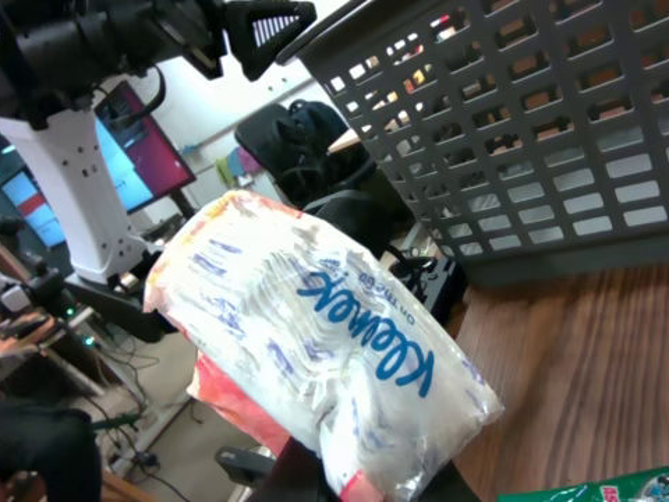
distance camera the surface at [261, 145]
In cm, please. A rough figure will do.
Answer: 233 cm.
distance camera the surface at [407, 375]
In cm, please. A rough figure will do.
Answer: 7 cm.
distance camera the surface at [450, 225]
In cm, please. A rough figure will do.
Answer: 39 cm.
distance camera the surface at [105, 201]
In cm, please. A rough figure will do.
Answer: 46 cm.
